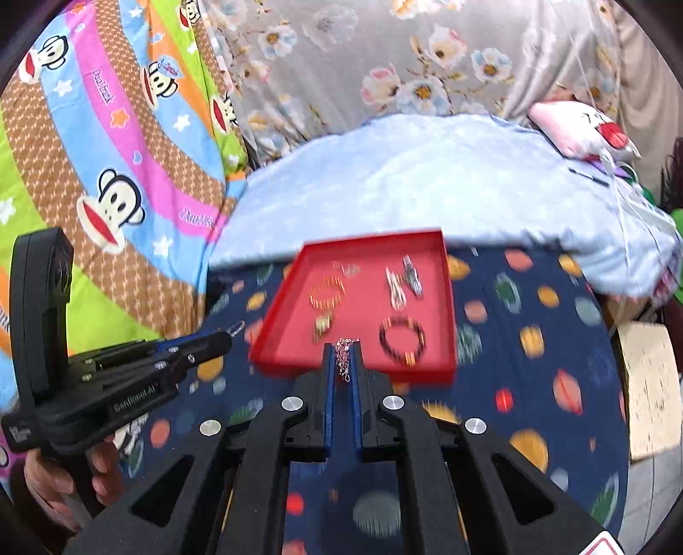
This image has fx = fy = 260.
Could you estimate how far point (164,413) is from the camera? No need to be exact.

About 32 centimeters from the camera.

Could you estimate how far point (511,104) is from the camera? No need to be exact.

About 70 centimeters from the camera.

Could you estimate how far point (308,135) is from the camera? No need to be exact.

About 107 centimeters from the camera.

